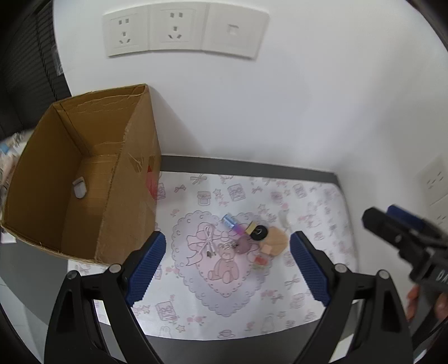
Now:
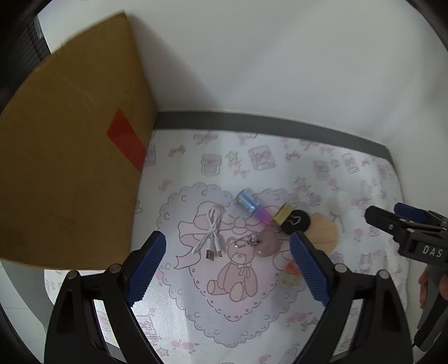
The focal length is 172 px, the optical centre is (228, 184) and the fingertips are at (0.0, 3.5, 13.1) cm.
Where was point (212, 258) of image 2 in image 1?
[210, 256]
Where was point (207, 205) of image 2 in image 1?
[204, 224]
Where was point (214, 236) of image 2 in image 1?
[211, 243]
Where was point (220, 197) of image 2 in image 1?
[211, 219]
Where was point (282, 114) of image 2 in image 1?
[251, 159]
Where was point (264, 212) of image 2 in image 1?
[239, 227]
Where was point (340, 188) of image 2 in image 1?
[290, 209]
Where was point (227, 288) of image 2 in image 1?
[220, 275]
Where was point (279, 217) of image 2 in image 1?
[248, 230]
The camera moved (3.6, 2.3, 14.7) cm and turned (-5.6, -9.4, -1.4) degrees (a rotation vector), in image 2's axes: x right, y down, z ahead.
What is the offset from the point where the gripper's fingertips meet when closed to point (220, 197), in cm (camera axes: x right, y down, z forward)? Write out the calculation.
In image 1: (211, 219)
Lens distortion: small
Without the rotation = (211, 219) rotated by (5.6, 9.4, 1.4) degrees = (239, 202)
Parallax in x = 239 - 220 = 19 px
Pixels from centre = 239 - 228 = 11 px
Depth = (focal length * move right - pixels from centre * move ahead) / parallax = (172 * 3.6 - 11 * 14.7) / 19 = (619.2 - 161.7) / 19 = 457.5 / 19 = 24.1 cm
Right of the camera: about -1.0 cm
Down from the camera: about 1.7 cm
From the fingertips = (right, down, depth) - fingertips = (-1.0, 1.7, 24.1) - (0.0, 3.5, 13.1) = (-1.0, -1.8, 11.0) cm
Between the fingers? no
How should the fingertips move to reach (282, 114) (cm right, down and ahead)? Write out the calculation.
In image 1: (251, 159)
Lens distortion: too large to triangulate
Depth by eye: about 30.3 cm
Right of the camera: about 10.6 cm
Down from the camera: about -13.6 cm
From the fingertips = (right, down, depth) - fingertips = (10.6, -13.6, 30.3) - (0.0, 3.5, 13.1) = (10.6, -17.1, 17.2) cm
Between the fingers? no
